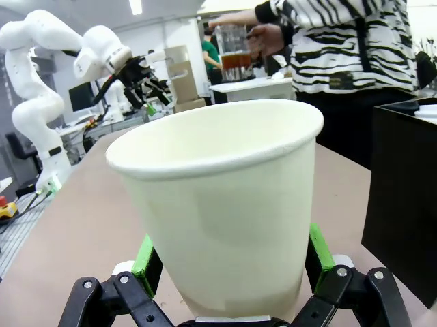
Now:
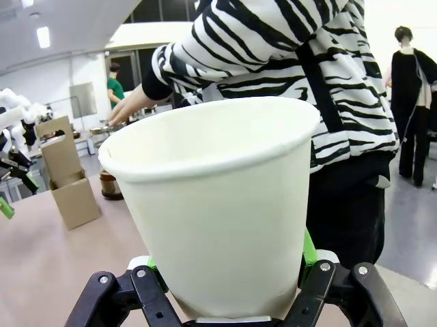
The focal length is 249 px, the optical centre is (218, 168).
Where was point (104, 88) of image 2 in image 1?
[198, 50]
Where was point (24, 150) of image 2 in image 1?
[125, 102]
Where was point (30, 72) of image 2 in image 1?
[123, 36]
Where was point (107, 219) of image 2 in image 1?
hidden
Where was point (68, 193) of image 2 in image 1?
[191, 106]
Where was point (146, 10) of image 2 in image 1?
out of view
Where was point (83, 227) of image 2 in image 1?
hidden
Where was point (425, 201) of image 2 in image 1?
out of view
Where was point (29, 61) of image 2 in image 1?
[122, 26]
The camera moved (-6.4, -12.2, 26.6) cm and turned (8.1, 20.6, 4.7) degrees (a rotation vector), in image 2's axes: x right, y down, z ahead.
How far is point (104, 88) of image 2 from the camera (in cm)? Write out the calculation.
In image 1: (198, 50)
Lens distortion: too large to triangulate
Estimated depth: about 558.1 cm
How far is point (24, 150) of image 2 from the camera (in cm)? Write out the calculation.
In image 1: (125, 102)
Lens distortion: too large to triangulate
Estimated depth: about 217.1 cm
